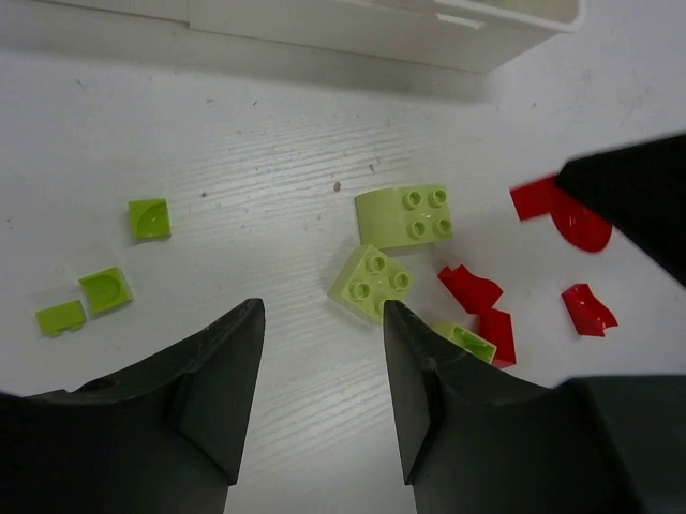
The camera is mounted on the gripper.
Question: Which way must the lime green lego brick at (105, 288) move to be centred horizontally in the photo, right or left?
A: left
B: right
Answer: B

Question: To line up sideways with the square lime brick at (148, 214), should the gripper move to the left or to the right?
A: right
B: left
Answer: B

